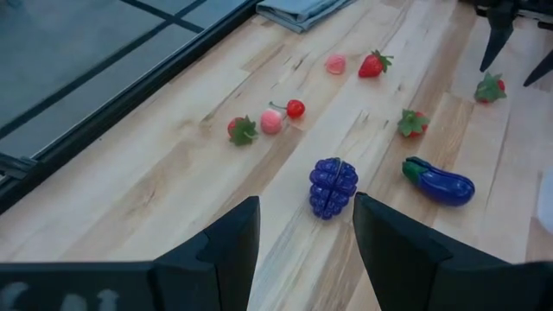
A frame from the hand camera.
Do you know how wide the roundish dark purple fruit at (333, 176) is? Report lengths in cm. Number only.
4.6
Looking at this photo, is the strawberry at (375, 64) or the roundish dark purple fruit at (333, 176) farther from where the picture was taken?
strawberry
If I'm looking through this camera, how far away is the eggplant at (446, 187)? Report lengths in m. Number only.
0.291
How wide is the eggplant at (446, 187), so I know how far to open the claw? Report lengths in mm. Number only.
32
